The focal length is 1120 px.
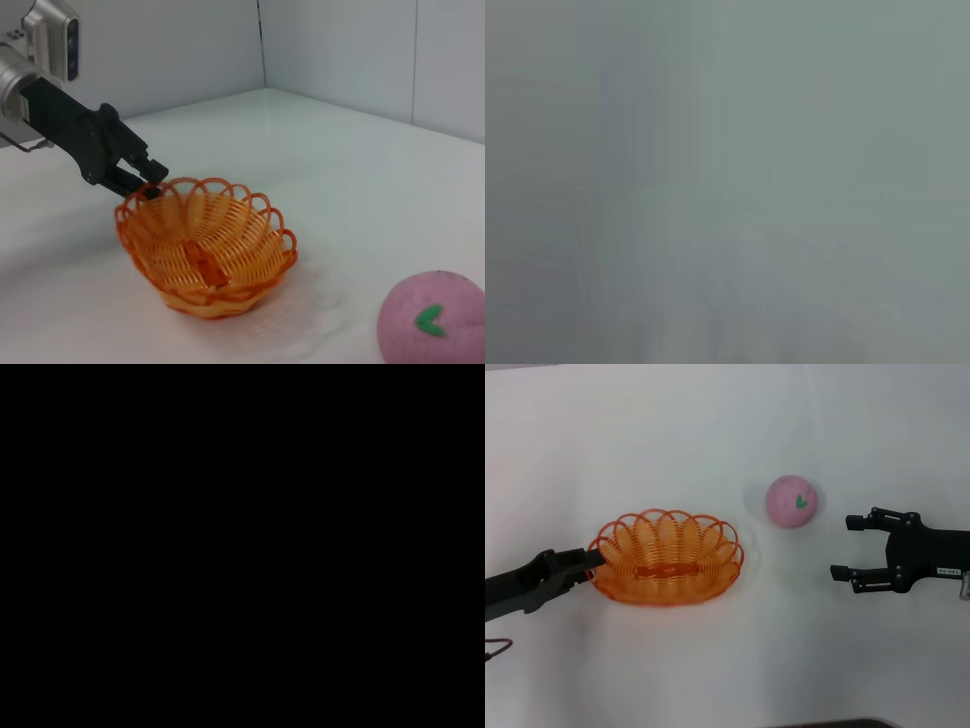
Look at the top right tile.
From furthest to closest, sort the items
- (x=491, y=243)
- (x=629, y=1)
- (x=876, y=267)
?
(x=876, y=267) > (x=629, y=1) > (x=491, y=243)

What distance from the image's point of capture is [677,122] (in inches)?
10.69

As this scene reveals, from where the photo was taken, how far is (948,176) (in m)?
0.399

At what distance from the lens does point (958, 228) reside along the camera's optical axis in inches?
15.53

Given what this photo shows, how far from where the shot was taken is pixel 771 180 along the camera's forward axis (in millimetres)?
300

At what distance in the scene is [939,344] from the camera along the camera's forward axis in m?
0.360

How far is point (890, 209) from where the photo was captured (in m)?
0.352

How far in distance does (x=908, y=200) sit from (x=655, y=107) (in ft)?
0.417

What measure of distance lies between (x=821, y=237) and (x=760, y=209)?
2.9cm

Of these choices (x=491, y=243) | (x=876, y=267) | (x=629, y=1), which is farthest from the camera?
(x=876, y=267)

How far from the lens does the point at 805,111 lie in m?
0.323

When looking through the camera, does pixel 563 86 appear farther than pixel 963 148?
No

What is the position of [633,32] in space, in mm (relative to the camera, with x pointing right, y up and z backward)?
(-22, 36, -266)

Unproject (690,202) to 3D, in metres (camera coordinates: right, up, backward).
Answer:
(-0.009, -0.005, -0.269)

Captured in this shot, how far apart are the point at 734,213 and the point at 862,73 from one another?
9.8 centimetres

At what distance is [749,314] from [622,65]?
0.069 meters

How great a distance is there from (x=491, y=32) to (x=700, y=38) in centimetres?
7.4

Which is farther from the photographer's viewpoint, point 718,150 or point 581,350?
point 718,150

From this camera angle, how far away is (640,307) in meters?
0.245

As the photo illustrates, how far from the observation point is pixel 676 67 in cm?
27.7

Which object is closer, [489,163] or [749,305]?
[489,163]

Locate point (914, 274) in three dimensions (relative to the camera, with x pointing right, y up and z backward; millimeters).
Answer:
(59, -29, -356)
